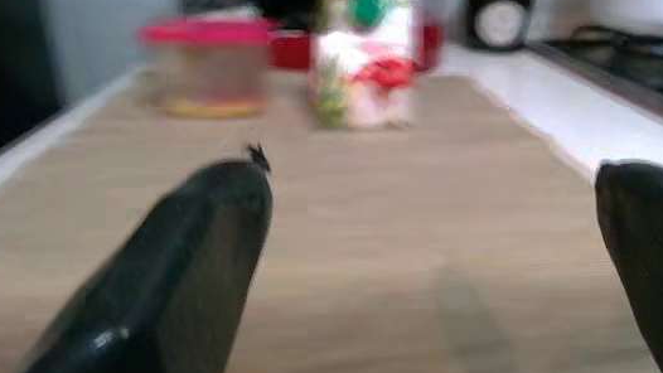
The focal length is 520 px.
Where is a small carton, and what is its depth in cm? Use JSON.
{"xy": [364, 67], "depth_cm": 37.0}
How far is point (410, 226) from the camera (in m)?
0.249
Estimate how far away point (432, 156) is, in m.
0.332
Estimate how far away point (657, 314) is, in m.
0.081
